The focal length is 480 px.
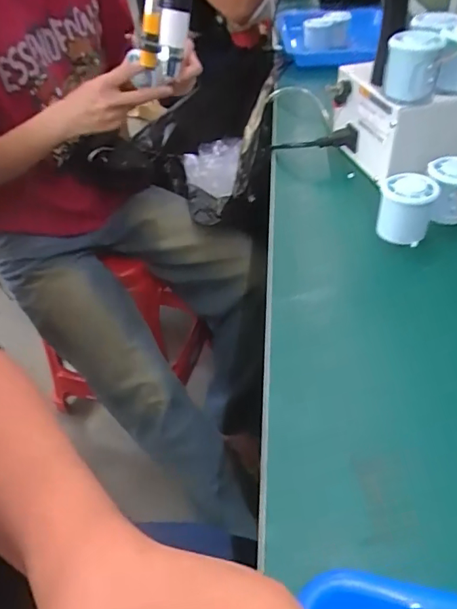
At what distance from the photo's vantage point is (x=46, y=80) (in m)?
0.742

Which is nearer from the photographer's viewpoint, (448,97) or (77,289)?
(448,97)

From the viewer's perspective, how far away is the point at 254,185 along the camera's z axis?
847 millimetres

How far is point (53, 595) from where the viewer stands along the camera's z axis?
18.0cm

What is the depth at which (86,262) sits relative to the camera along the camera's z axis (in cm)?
85.9

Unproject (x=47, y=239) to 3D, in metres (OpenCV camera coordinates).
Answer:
(-0.319, -0.114, 0.841)

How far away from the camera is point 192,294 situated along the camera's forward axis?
3.110 ft

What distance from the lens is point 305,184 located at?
65.4 cm

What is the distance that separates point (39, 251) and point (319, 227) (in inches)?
19.55

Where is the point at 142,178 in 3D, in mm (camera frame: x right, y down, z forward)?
(-175, -257, 972)

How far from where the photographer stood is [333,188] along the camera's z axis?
0.637 m

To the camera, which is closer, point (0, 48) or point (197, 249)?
point (0, 48)

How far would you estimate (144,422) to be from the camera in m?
0.935

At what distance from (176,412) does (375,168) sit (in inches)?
22.66

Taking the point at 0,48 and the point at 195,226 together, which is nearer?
the point at 0,48

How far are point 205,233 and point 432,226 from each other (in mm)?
480

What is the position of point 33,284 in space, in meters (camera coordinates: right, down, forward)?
(-0.336, -0.034, 0.821)

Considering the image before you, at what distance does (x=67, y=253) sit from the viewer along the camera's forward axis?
33.50 inches

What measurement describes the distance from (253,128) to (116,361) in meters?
0.498

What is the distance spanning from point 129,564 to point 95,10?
809mm

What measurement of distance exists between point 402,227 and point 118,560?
1.429 feet

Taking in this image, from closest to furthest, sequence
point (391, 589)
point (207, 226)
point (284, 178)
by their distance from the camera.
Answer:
point (391, 589) → point (284, 178) → point (207, 226)

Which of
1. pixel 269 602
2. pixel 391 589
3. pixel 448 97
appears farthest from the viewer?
pixel 448 97
